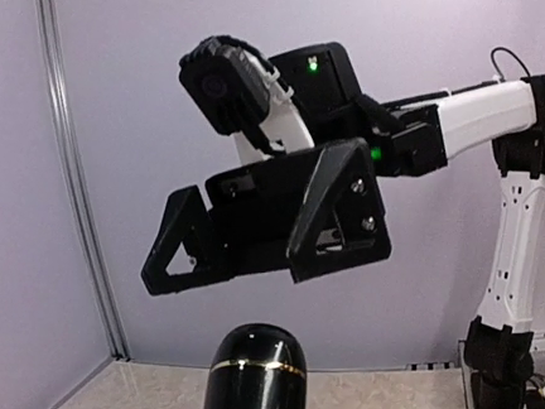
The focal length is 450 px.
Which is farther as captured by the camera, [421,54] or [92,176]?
[92,176]

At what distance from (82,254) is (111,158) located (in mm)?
223

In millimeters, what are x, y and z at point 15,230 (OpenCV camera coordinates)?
(-476, 45, 734)

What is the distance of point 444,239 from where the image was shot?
2.349ft

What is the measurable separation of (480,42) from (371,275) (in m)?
0.436

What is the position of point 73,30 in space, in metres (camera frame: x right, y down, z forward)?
(-0.413, -0.372, 0.830)

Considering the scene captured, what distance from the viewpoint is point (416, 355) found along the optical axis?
2.526 ft

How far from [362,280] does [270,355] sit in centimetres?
71.1

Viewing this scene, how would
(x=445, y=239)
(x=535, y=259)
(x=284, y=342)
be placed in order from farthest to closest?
1. (x=445, y=239)
2. (x=535, y=259)
3. (x=284, y=342)

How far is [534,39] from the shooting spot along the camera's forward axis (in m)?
0.604

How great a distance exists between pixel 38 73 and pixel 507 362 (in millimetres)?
973

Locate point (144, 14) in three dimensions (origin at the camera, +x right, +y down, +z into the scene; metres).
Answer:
(-0.240, -0.367, 0.779)

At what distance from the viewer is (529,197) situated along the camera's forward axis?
467mm

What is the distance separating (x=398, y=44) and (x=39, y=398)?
2.963ft

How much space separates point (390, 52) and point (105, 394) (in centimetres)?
79.1

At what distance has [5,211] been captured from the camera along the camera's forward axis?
715mm

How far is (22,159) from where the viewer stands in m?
0.764

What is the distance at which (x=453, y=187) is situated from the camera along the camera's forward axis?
0.695 m

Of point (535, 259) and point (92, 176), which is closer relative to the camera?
point (535, 259)

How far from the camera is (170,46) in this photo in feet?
2.556

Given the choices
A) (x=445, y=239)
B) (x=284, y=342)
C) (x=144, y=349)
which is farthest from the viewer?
(x=144, y=349)

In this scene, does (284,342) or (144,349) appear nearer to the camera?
(284,342)

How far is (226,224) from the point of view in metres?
0.274
